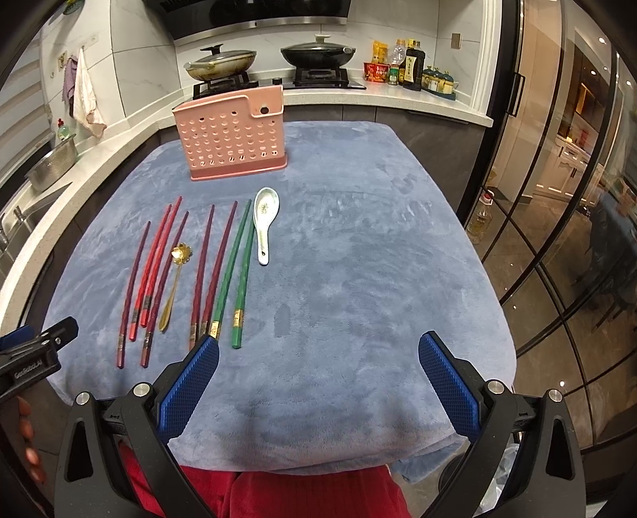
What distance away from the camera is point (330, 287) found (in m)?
0.256

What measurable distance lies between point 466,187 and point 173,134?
1.295m

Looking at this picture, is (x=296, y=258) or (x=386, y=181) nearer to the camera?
(x=296, y=258)

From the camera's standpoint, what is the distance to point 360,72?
1009 mm

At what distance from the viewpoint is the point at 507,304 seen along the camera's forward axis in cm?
113.3

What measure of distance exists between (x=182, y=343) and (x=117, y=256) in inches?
8.34

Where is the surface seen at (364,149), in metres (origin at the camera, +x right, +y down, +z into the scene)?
(0.093, -0.247, 0.469)

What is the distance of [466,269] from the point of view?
0.269 metres

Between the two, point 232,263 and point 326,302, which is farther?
point 232,263

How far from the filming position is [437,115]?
731mm

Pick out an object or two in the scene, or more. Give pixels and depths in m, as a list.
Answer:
- chopsticks (199,271): 0.266 m
- white spoon (265,223): 0.313 m
- pink holder (233,136): 0.346 m

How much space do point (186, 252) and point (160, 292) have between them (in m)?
0.061

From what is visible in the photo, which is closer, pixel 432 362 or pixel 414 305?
pixel 432 362

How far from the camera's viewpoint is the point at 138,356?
0.654 feet

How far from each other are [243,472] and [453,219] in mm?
409

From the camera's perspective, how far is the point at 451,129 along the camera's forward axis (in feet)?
2.538

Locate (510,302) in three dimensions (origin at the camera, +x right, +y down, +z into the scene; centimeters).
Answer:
(113.4, 20.5, 114.0)

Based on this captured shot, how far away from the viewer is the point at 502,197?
1.804m
